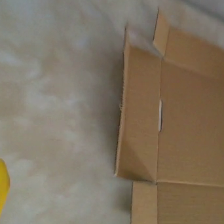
The left/right gap between the gripper fingers and the blank at pixel (204,130) measures 91 millimetres to the right.
Depth-wise, along the approach, the blank at pixel (204,130) lies in front of the fingers by 210 millimetres.
